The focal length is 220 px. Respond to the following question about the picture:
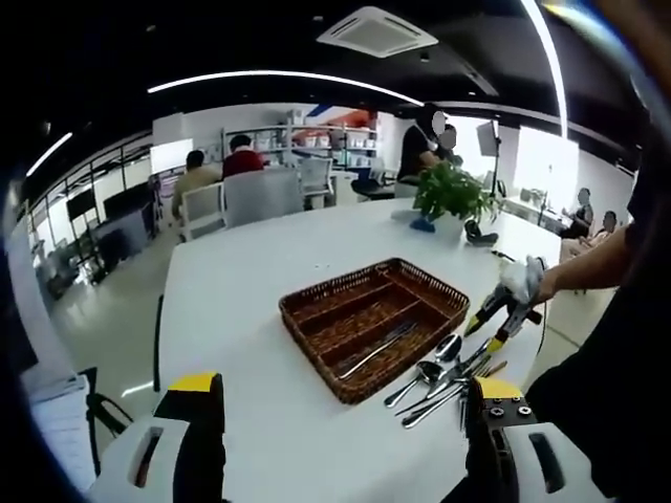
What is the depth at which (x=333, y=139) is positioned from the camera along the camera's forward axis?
12.929ft

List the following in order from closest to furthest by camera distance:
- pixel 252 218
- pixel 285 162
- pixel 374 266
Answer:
1. pixel 374 266
2. pixel 252 218
3. pixel 285 162

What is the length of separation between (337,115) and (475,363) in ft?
21.408

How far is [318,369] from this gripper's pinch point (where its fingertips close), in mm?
240

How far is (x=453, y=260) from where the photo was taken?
717 millimetres

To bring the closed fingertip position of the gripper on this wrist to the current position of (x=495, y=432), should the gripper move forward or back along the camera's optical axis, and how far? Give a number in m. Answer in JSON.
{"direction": "back", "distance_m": 0.075}

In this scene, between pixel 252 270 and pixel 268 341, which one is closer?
pixel 268 341

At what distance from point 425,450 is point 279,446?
0.201 metres

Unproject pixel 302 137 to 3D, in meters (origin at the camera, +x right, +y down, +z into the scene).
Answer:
(-1.149, -3.377, 4.844)

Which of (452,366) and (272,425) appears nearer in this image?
(272,425)

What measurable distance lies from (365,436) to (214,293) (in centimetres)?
49.0

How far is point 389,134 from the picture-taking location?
18.741ft

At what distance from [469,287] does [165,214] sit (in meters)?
4.828

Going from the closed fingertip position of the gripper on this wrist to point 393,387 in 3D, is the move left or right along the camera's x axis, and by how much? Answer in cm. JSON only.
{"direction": "right", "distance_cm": 7.8}

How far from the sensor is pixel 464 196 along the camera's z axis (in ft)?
2.349

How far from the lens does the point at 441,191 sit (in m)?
0.782

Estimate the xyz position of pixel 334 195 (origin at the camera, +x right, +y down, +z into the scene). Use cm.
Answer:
(-19.2, -114.9, 327.9)

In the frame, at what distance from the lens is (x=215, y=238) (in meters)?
0.842

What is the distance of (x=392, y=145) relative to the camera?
5905 mm

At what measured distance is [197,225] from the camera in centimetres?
167.8

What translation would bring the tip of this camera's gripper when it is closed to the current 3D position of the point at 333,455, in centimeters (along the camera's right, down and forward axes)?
(-1.5, 19.5, 9.2)

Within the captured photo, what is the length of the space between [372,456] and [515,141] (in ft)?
20.830

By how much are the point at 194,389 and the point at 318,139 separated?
238.78 inches

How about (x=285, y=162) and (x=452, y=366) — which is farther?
(x=285, y=162)

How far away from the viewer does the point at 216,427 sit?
5.7 cm

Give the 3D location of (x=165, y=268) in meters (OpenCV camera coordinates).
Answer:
(-2.309, -0.014, 2.097)

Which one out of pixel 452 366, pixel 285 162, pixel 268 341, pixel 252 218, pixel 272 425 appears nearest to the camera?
pixel 272 425
